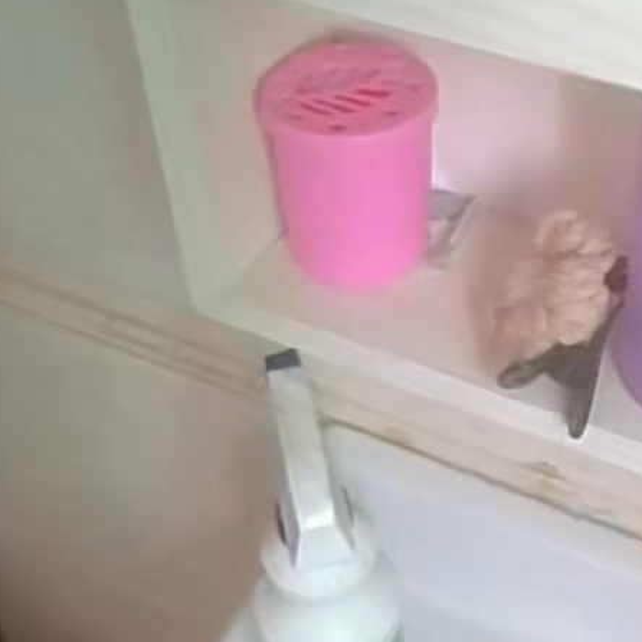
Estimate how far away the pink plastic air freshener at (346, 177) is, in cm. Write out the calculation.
Edges: (346, 32), (346, 288)
Actual size ~ 9.9 cm
Size in pixels = 288 - 32 = 256 px
Focal length ~ 1110 px
Distance = focal length * actual size / size in pixels = 1110 * 9.9 / 256 = 42.9 cm
